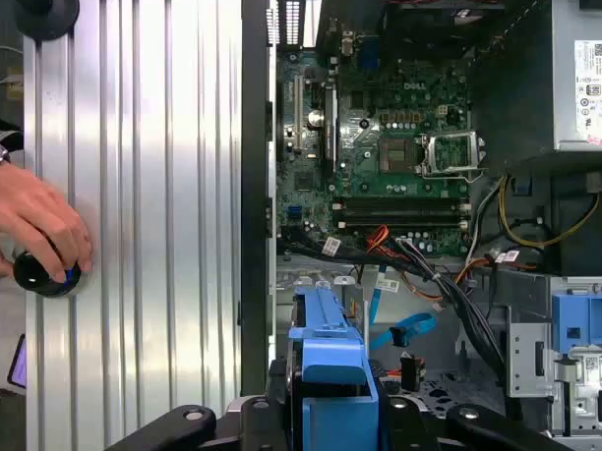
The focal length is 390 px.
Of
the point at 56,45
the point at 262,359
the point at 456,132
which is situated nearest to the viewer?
the point at 262,359

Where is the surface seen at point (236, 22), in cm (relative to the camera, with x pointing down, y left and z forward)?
(-25.2, 8.0, 48.2)

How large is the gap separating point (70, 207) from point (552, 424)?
0.525 metres

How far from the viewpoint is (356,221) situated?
44.6cm

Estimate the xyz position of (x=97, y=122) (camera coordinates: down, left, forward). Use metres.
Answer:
(-0.126, 0.247, 0.471)

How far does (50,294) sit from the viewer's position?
0.442 meters

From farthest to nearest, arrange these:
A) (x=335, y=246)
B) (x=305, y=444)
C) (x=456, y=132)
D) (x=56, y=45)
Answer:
(x=56, y=45) > (x=456, y=132) > (x=335, y=246) > (x=305, y=444)

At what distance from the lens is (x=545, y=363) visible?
1.035 ft

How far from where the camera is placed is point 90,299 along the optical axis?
46.7cm

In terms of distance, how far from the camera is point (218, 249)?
47.4 cm

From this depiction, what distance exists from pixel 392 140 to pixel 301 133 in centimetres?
10.9

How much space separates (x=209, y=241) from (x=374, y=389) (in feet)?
1.250

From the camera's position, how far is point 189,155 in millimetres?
474

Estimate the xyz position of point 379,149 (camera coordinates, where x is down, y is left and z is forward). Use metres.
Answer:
(-0.089, -0.092, 0.460)

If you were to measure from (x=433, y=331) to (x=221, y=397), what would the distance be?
26.8cm

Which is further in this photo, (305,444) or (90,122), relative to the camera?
(90,122)

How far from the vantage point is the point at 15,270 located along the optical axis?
41.7 centimetres

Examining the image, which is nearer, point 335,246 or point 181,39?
point 335,246

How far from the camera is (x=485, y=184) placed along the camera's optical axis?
0.472 m

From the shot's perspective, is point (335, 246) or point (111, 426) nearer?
point (335, 246)

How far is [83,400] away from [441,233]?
47.4cm

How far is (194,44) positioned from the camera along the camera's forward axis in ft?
1.568

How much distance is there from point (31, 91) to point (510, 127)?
0.550 metres
